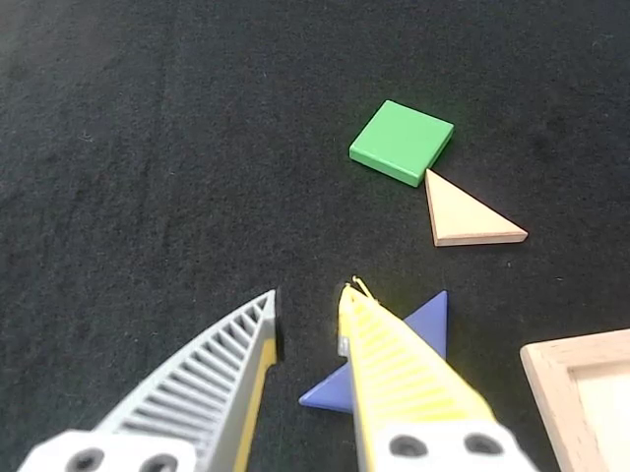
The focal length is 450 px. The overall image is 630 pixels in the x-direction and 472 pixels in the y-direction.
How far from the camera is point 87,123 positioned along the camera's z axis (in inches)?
9.43

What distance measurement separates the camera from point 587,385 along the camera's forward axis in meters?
0.15

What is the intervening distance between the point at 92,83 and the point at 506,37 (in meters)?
0.23

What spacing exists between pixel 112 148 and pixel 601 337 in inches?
8.92

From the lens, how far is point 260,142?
221mm

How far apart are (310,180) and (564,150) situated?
11.3cm

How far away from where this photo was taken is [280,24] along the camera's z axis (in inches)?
10.42

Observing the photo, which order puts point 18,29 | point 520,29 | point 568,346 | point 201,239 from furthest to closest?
point 18,29 > point 520,29 > point 201,239 > point 568,346

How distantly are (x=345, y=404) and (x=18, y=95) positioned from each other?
24.7 cm

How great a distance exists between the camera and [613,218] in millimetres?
181

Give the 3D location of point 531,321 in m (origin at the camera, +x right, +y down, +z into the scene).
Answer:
(0.083, 0.033, 0.164)

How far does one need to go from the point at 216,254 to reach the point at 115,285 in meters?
0.04

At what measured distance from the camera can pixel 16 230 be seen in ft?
0.69

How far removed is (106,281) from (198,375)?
0.12 meters

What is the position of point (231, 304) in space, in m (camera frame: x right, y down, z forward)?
(-0.029, 0.030, 0.180)

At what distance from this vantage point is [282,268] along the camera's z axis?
185 millimetres

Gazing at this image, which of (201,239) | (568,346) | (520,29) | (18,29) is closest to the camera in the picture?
(568,346)

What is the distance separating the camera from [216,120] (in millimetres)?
231

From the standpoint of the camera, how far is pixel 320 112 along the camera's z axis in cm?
22.6

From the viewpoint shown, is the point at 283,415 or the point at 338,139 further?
the point at 338,139

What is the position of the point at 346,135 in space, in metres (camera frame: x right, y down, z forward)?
(0.020, -0.046, 0.218)

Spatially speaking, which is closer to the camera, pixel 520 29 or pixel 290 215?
pixel 290 215

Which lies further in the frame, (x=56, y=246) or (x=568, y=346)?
(x=56, y=246)
